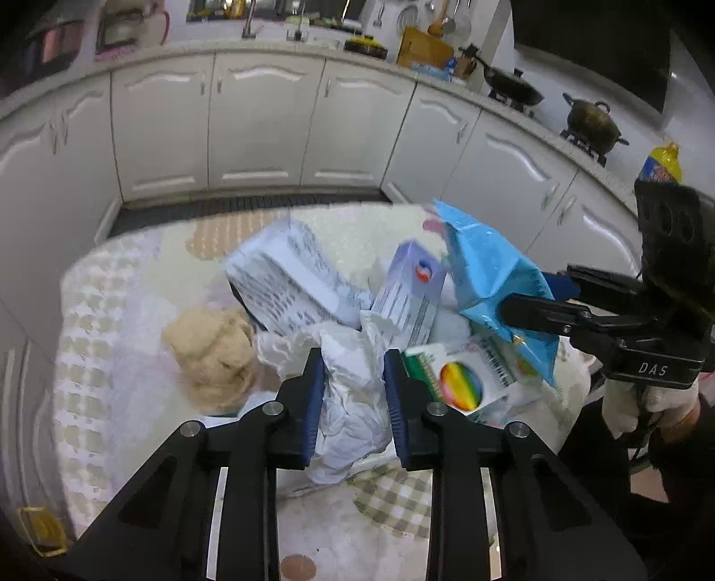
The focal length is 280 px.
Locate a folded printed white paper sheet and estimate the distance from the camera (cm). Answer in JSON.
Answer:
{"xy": [291, 282], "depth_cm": 18.5}

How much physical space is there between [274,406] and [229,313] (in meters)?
0.109

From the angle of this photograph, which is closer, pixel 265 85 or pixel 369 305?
pixel 369 305

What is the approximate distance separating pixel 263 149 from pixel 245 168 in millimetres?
124

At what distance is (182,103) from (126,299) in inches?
41.70

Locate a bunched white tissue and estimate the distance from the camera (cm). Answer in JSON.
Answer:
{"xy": [353, 402], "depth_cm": 10.9}

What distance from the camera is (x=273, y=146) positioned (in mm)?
1088

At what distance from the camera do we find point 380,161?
4.457 ft

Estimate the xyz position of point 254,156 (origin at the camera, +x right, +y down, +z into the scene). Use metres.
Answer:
(-0.455, -0.622, 1.092)

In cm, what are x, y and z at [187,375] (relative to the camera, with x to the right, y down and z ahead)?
(-10.4, 5.2, 14.5)

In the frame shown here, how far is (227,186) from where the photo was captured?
114.0cm

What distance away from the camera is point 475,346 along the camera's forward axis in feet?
0.570

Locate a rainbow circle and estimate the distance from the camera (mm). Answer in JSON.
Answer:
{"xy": [465, 380], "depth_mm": 152}

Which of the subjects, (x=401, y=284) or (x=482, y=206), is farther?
(x=482, y=206)

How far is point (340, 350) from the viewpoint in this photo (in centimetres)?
12.4

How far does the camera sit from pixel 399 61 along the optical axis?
41.48 inches

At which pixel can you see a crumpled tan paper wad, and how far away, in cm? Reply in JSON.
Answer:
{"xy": [210, 353], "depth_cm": 14.6}

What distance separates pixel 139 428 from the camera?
0.131 m

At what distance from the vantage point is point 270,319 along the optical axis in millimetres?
194

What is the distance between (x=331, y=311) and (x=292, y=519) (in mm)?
144

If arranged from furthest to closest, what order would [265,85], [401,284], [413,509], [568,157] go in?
[265,85] > [568,157] > [401,284] > [413,509]
